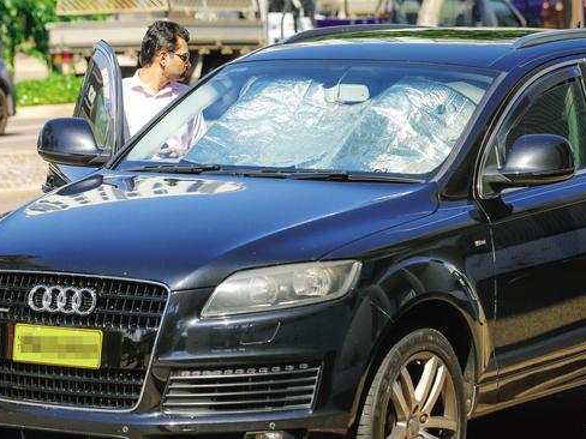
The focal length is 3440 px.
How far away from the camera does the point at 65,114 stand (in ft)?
213

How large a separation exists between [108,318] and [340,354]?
0.72 metres

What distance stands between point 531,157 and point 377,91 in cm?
127

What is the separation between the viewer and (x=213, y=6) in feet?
196

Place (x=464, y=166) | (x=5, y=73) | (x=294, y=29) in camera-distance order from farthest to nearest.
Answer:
(x=294, y=29) → (x=5, y=73) → (x=464, y=166)

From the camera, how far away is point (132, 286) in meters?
10.5

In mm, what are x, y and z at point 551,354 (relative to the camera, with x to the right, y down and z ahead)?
(948, 495, 12611)

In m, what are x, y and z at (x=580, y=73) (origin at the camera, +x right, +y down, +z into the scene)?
(1.14, -0.58, 13.68)

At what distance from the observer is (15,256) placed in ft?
36.4

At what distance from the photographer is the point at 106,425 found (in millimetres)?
10402

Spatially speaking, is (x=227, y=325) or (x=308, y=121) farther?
(x=308, y=121)

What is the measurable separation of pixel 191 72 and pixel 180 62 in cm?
3987

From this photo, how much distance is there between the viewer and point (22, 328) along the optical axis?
35.3ft

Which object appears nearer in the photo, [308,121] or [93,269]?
[93,269]

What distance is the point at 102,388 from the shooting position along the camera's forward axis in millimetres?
10534

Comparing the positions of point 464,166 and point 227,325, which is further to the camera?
point 464,166

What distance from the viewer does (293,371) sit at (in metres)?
10.3

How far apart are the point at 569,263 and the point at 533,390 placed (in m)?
0.49

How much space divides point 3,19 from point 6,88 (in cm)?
2131

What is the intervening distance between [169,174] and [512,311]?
5.25 feet

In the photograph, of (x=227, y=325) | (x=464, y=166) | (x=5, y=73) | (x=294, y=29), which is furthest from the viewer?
(x=294, y=29)

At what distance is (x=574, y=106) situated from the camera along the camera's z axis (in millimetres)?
13573

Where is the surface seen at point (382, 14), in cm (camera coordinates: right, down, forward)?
(152, -347, 5827)
